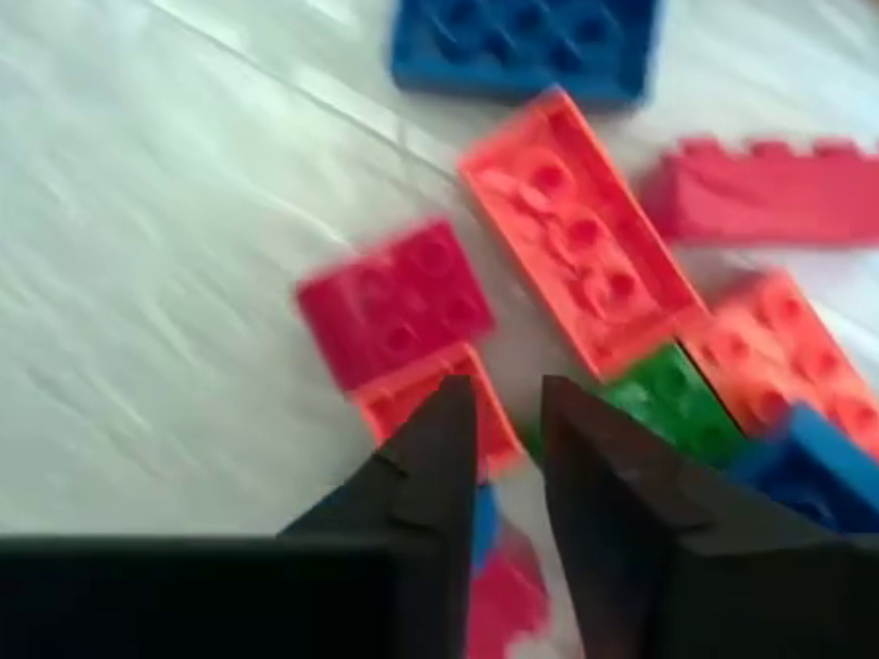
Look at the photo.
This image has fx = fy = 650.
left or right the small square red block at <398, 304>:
Left.
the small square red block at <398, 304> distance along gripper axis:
5cm.
